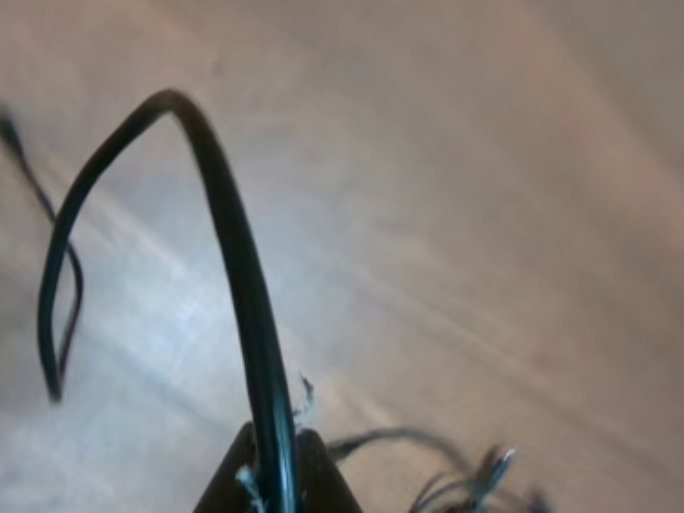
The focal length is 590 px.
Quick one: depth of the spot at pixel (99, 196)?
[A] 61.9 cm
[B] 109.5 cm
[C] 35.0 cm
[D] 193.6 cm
C
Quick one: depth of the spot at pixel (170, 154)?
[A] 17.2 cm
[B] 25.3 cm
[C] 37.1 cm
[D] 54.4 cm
C
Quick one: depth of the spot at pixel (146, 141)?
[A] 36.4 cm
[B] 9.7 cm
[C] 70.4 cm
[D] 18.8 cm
A
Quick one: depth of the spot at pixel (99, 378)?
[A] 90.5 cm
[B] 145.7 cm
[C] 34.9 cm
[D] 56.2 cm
C
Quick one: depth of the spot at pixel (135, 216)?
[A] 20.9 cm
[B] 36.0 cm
B
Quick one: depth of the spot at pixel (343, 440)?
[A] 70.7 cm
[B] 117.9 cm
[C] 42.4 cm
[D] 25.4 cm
C
